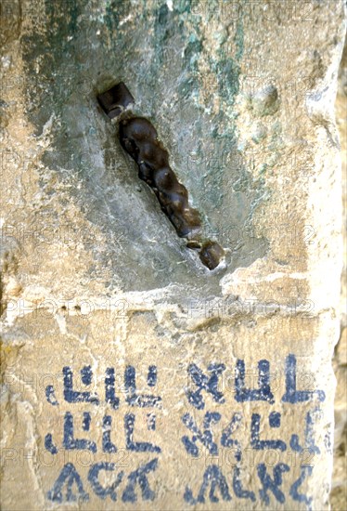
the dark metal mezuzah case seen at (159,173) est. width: 1.8 centimetres.
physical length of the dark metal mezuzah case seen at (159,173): 13.0 centimetres.
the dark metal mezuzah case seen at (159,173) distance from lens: 49.2 centimetres.
